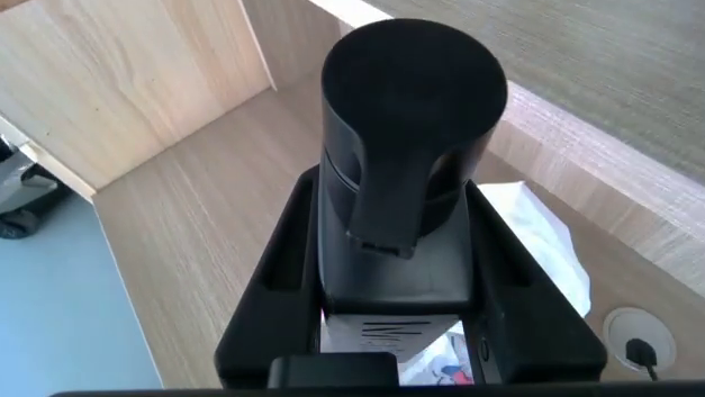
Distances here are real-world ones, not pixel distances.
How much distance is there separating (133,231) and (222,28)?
0.305 m

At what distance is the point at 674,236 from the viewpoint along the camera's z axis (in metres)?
0.355

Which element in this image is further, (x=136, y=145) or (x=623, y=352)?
(x=136, y=145)

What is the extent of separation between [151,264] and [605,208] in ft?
1.776

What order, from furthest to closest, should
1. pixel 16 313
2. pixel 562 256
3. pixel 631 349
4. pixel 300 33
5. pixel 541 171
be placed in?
pixel 16 313
pixel 300 33
pixel 541 171
pixel 631 349
pixel 562 256

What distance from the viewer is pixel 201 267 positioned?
17.82 inches

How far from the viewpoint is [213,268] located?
0.450m

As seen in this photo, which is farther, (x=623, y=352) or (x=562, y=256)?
(x=623, y=352)

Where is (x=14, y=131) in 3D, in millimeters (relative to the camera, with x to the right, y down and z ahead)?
(-413, -82, 440)

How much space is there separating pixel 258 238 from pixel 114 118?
0.866 feet

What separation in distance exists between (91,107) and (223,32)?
0.654 ft

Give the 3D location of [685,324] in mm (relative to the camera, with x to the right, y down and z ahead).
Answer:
(323, 123, 356)

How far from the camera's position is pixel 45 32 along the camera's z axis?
39.4cm

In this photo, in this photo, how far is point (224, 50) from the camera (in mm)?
526

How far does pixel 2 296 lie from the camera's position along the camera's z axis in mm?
1281

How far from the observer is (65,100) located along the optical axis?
446 mm

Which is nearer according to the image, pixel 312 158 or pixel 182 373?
pixel 182 373

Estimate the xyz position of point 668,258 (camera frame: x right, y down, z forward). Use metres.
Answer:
(0.322, 0.061, 0.373)

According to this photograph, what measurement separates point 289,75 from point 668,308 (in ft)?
1.885

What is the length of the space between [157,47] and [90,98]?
0.352 feet

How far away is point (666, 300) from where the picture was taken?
369 millimetres

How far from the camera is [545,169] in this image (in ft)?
1.425

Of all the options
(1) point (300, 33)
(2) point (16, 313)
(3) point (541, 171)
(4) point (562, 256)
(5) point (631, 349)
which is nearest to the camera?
(4) point (562, 256)
